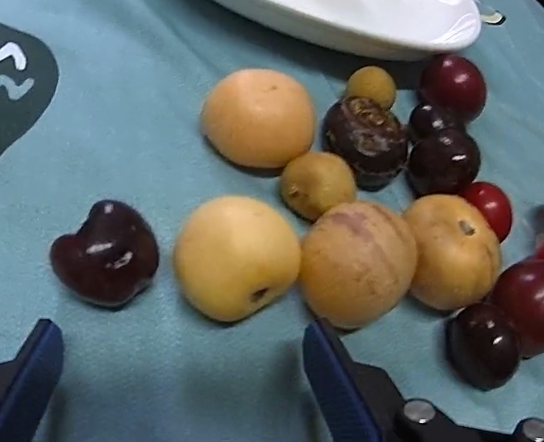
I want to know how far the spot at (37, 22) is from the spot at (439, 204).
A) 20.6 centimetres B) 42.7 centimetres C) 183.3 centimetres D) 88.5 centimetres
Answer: A) 20.6 centimetres
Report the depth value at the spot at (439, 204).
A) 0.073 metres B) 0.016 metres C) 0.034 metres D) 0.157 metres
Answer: D) 0.157 metres
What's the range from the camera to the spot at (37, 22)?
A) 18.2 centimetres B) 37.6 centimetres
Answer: A) 18.2 centimetres
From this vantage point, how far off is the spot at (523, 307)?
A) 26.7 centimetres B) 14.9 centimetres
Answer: B) 14.9 centimetres
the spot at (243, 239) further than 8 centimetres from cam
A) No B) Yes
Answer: B) Yes
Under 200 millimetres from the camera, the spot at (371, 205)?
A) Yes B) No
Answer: A) Yes
